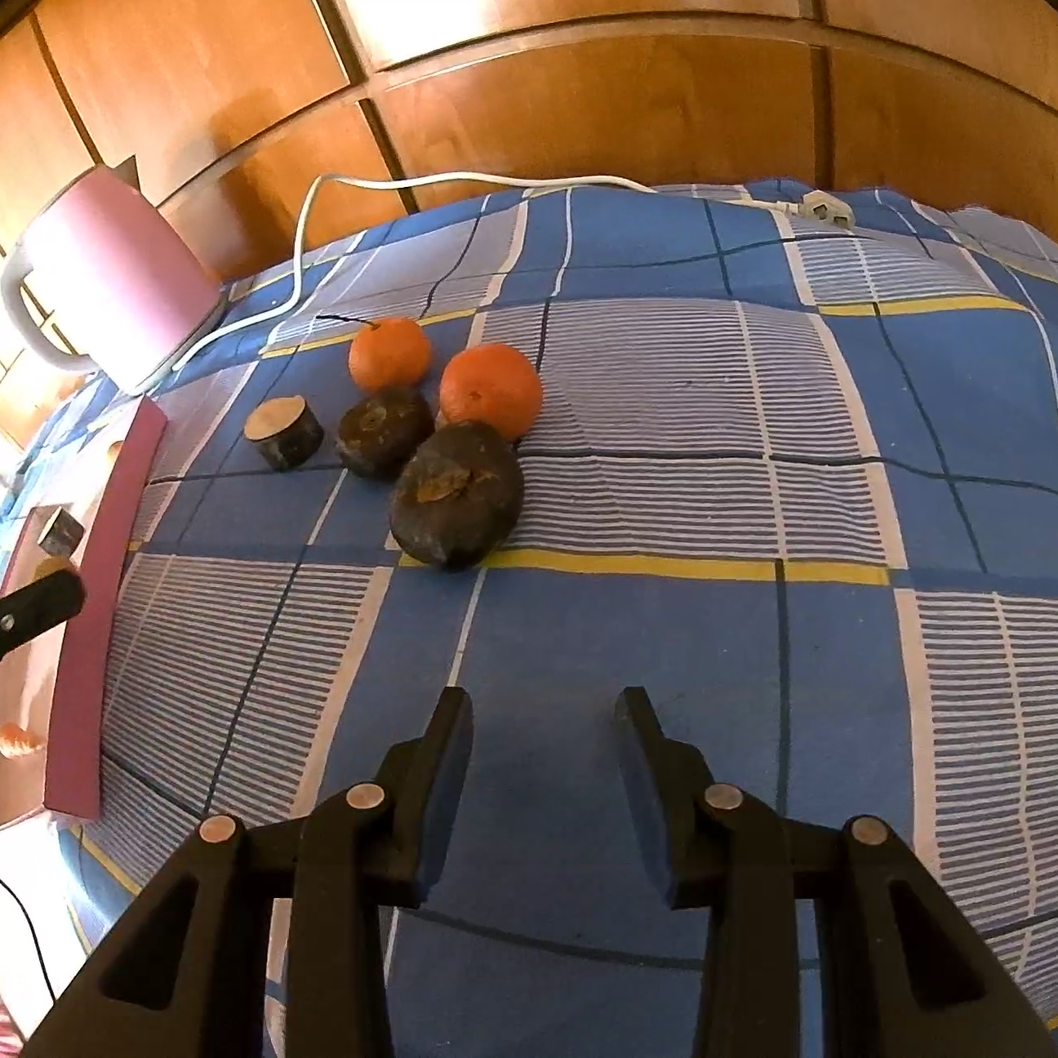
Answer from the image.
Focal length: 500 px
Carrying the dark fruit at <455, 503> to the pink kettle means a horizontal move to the left in the frame.
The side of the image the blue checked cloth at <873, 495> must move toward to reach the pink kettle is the left.
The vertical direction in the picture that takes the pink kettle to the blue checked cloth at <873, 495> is down.
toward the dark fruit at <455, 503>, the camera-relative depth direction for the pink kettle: closer
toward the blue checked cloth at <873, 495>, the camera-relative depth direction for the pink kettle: closer
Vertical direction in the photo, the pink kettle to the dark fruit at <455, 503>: down.
